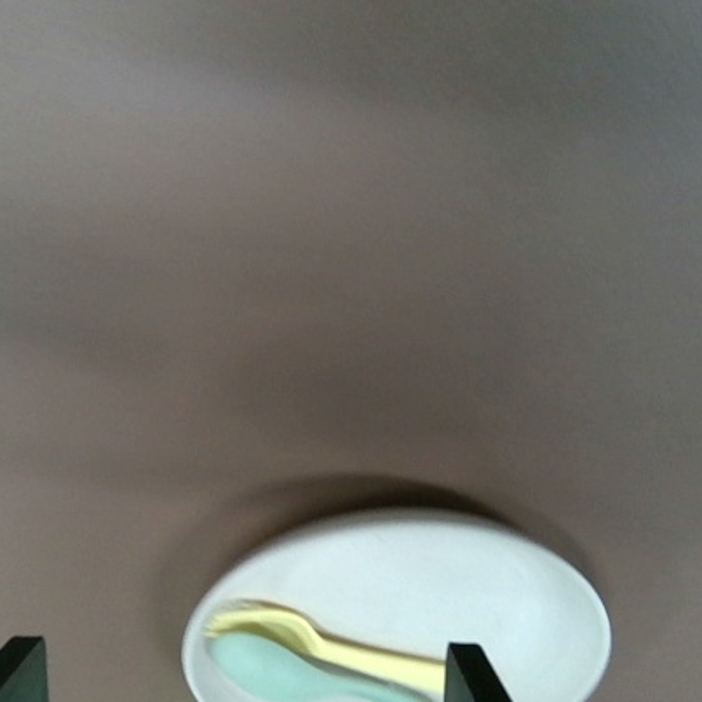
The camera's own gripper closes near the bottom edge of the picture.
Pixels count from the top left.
Question: In this picture, how far from the camera is the spoon near (x=262, y=666)?
Answer: It's roughly 330 mm from the lens.

